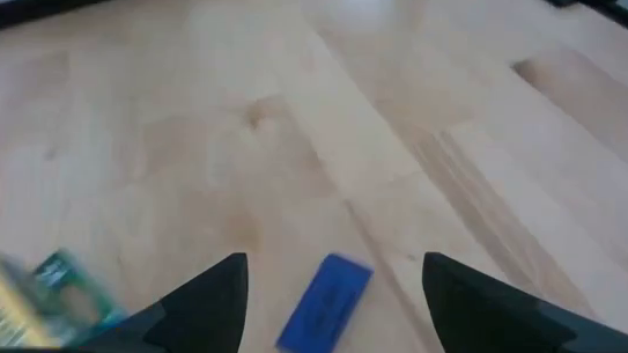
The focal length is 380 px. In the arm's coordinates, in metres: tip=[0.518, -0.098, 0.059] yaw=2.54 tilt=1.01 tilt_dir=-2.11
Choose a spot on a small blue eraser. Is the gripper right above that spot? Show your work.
Small blue eraser: pixel (325, 308)
Going straight down, the gripper lands at: (342, 333)
Offset right in the image ~ -0.007 m
Offset up in the image ~ 0.011 m
Image right, in the arm's axes = (cos(yaw), sin(yaw)) = (cos(2.54), sin(2.54)) = (-0.824, 0.566)
Image up, in the arm's axes = (-sin(yaw), cos(yaw)) = (-0.566, -0.824)
Move = offset right * image right + offset up * image up = -0.007 * (-0.824, 0.566) + 0.011 * (-0.566, -0.824) = (0.000, -0.013) m
Target = tip + move = (0.518, -0.098) + (0.000, -0.013) = (0.518, -0.111) m
Length of the move = sqrt(0.000**2 + (-0.013)**2) = 0.013 m
Lined up (within 0.02 m)? 0.013 < 0.02, so yes
